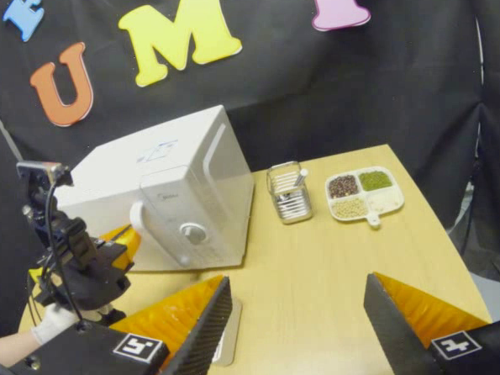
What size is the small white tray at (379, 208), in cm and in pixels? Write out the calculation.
Real span ~ 16.3 cm
Edges: (328, 207), (401, 190)
Apparent span = sqrt((401 - 328)**2 + (207 - 190)**2) = 75 px
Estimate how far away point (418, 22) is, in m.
0.592
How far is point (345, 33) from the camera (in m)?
0.638
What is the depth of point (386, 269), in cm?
40.6
